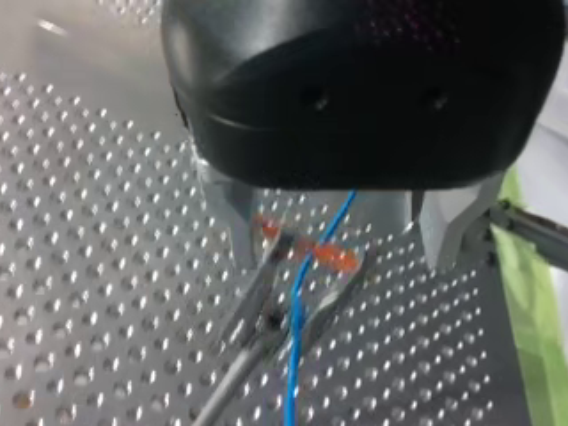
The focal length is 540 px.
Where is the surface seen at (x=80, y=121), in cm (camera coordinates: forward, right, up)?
(38.9, -14.3, 6.4)

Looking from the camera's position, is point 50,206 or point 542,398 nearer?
point 50,206

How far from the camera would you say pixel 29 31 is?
431 millimetres

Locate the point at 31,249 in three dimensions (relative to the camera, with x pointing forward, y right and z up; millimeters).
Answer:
(308, -141, -21)

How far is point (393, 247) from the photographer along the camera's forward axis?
43.0 cm

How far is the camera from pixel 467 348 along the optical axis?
1.272 ft

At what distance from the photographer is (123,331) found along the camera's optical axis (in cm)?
29.8

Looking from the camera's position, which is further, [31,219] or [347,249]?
[347,249]

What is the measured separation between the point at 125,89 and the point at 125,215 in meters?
0.129

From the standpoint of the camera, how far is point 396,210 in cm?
46.5

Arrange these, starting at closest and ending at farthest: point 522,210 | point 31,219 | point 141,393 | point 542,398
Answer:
point 141,393
point 31,219
point 542,398
point 522,210

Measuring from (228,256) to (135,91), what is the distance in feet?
0.544

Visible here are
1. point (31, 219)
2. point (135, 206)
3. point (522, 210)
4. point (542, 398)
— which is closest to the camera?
point (31, 219)

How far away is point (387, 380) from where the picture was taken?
1.124 feet

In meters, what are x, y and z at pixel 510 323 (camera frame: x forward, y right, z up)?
(0.424, 0.181, -0.089)

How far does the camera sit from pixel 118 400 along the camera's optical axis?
0.892 feet

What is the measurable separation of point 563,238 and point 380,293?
10.80 inches

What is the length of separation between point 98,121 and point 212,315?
0.171 metres

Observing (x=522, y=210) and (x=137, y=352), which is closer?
(x=137, y=352)

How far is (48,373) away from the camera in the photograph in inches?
10.55

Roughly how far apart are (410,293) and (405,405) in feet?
0.307

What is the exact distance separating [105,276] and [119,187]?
7.2 cm

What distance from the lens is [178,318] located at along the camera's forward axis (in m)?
0.314
